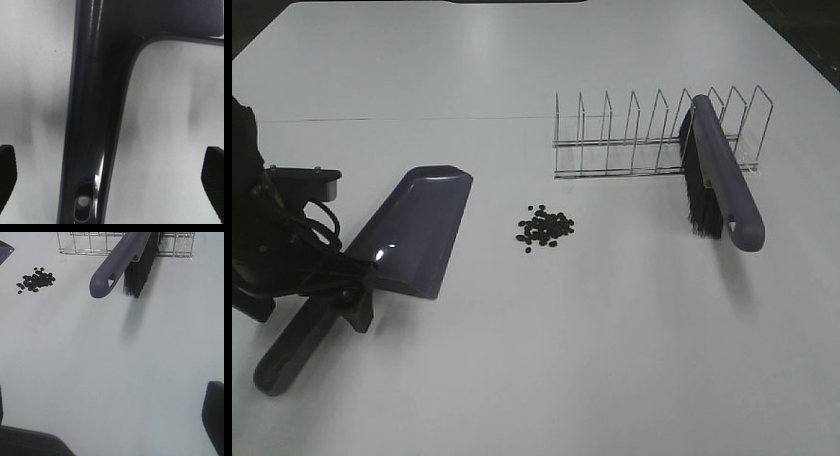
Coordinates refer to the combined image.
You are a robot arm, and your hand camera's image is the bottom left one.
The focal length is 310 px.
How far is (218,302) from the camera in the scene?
0.481 metres

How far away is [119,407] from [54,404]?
0.254ft

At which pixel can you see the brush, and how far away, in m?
(128, 255), 0.406 m

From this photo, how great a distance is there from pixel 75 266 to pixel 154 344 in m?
0.238

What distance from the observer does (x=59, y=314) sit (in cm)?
48.0

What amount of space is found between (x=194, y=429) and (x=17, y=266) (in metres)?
0.428

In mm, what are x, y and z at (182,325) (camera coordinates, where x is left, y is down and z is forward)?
(-102, -26, 450)

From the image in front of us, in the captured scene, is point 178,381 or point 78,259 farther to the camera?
point 78,259

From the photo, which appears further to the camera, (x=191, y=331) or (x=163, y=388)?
(x=191, y=331)

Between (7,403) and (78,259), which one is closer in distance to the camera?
(7,403)

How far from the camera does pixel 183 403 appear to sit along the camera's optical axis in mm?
360

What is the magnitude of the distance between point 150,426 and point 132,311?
0.645ft

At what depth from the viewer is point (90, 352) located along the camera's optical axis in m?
0.422

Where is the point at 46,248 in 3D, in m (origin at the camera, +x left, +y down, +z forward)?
(0.132, -0.192, 0.617)

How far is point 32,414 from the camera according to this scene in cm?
35.7

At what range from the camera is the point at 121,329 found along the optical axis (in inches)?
17.74

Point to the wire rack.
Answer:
[93, 240]

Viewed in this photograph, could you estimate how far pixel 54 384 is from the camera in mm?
386

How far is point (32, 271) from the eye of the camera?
0.562 metres
